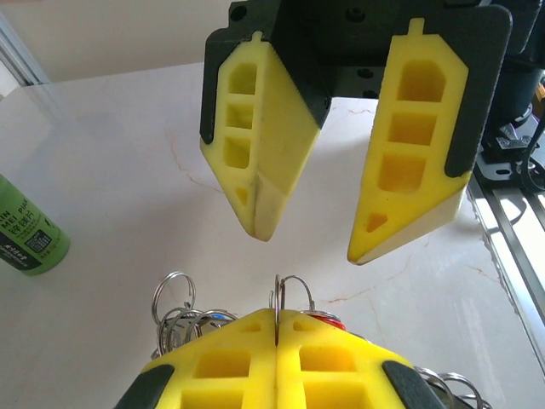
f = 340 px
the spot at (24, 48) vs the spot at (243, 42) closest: spot at (243, 42)
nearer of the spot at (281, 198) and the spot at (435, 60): spot at (435, 60)
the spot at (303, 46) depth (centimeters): 12
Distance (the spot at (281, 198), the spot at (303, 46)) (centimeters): 6
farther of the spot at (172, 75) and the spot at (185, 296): spot at (172, 75)
